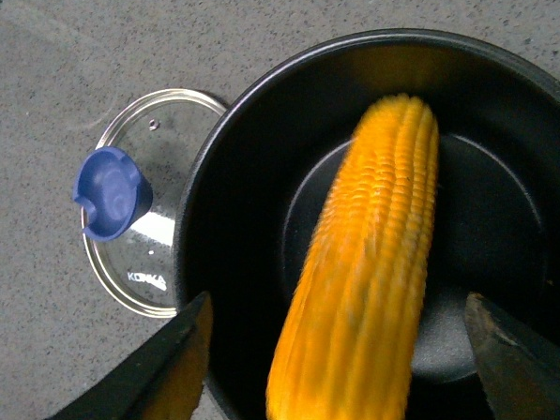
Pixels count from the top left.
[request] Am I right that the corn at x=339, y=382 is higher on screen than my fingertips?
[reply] no
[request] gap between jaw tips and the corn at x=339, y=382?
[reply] 4.8 cm
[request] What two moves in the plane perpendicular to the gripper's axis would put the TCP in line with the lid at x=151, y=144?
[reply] 12.4 cm to the left, 2.6 cm down
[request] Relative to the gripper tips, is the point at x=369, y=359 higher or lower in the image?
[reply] lower
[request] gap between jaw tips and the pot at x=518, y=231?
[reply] 13.0 cm
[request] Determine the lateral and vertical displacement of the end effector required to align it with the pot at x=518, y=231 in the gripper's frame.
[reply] 9.9 cm to the right, 2.8 cm down
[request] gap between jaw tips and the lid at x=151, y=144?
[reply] 23.8 cm
